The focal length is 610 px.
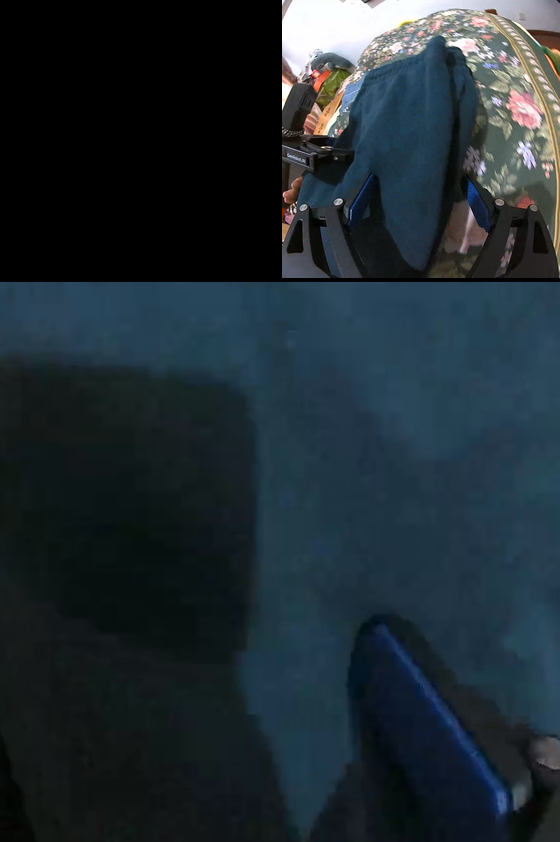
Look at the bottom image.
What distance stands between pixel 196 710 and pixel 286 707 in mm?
21

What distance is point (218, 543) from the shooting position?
11.9cm

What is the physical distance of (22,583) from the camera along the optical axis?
10.1cm

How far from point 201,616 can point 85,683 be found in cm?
2.6

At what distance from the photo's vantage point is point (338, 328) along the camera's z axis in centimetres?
13.5

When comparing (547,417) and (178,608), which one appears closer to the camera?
(178,608)

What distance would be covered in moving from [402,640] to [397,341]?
7.3 cm

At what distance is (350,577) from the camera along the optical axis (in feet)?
0.449

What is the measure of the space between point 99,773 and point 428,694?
5.9 cm

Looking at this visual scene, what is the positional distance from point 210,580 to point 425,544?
0.191 feet

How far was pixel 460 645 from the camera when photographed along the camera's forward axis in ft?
0.510

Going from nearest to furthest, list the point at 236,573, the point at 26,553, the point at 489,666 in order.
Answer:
the point at 26,553 → the point at 236,573 → the point at 489,666

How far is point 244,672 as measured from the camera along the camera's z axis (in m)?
0.123

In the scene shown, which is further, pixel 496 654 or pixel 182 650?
pixel 496 654

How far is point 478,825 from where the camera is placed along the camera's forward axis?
0.084 metres

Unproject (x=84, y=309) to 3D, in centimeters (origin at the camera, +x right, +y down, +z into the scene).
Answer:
(-3.5, -4.7, 10.3)

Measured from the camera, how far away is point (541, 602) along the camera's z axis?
0.174m

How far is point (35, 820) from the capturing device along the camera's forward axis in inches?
3.89

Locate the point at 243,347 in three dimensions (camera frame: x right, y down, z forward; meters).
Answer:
(-0.007, -0.044, 0.122)

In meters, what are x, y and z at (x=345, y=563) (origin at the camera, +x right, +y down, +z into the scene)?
(0.015, 0.001, 0.136)

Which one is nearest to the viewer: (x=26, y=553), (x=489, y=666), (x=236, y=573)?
(x=26, y=553)

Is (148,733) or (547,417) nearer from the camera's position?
(148,733)
